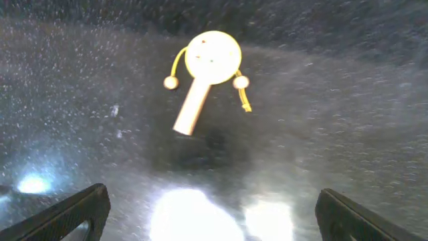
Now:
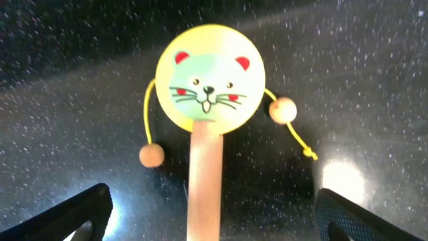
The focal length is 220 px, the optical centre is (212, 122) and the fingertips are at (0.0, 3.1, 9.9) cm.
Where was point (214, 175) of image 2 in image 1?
[199, 102]
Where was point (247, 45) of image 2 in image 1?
[235, 47]
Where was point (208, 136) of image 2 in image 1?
[203, 83]
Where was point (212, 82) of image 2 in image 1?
[213, 57]
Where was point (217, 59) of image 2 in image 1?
[220, 47]
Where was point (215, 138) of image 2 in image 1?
[207, 85]
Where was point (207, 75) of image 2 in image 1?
[212, 53]
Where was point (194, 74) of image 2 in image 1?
[206, 51]
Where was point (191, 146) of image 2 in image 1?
[192, 85]
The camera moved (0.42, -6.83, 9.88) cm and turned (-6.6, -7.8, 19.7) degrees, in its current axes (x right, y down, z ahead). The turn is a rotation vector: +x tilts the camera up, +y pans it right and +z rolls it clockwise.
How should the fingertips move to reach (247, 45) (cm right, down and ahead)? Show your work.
In image 1: (235, 47)
Lens distortion: small
Without the rotation = (235, 47) rotated by (6.6, 7.8, -19.7) degrees = (234, 7)
Parallax in y = 7 - 45 = -38 px
Pixels from centre = 7 - 122 = -115 px
Depth = (focal length · move down - pixels from centre · move ahead) / parallax = (220 · (-6.83) - (-115) · 9.88) / (-38) = (-1502.6 - (-1136.2)) / (-38) = -366.4 / (-38) = 9.6 cm
Right of the camera = (x - centre x) · depth / focal length = (247 - 212) · 9.6 / 220 = 1.5 cm
Down from the camera = (y - centre y) · depth / focal length = (45 - 122) · 9.6 / 220 = -3.4 cm
Offset = (right, down, depth) - fingertips = (1.5, -3.4, 9.6) - (0.0, 3.1, 9.9) = (1.5, -6.5, -0.3) cm
Between the fingers? no
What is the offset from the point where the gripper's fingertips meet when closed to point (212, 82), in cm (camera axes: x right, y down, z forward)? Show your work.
In image 1: (213, 57)
Lens distortion: small
Without the rotation = (213, 57) rotated by (6.6, 7.8, -19.7) degrees = (216, 27)
Parallax in y = 27 - 82 = -55 px
Pixels from centre = 27 - 122 = -95 px
Depth = (focal length · move down - pixels from centre · move ahead) / parallax = (220 · (-6.83) - (-95) · 9.88) / (-55) = (-1502.6 - (-938.6)) / (-55) = -564 / (-55) = 10.3 cm
Right of the camera = (x - centre x) · depth / focal length = (212 - 212) · 10.3 / 220 = 0.0 cm
Down from the camera = (y - centre y) · depth / focal length = (82 - 122) · 10.3 / 220 = -1.9 cm
Offset = (right, down, depth) - fingertips = (0.0, -1.9, 10.3) - (0.0, 3.1, 9.9) = (0.0, -5.0, 0.4) cm
Between the fingers? no
